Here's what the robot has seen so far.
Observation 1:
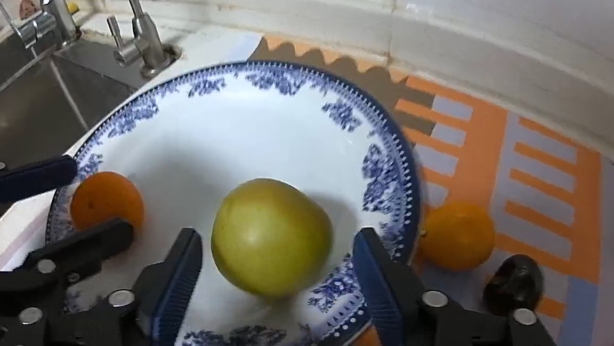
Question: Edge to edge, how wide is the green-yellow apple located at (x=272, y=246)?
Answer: Around 46 mm, I'd say.

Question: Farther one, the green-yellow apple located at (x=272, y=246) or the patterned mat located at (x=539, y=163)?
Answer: The patterned mat is the more distant one.

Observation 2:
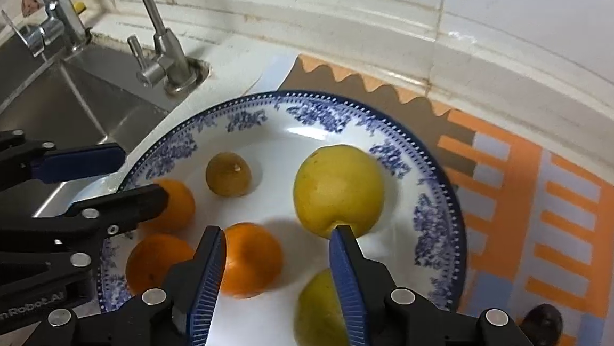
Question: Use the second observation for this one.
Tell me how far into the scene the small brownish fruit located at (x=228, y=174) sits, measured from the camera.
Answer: About 195 mm.

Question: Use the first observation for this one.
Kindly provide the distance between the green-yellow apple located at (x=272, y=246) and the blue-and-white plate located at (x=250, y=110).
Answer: Approximately 128 mm.

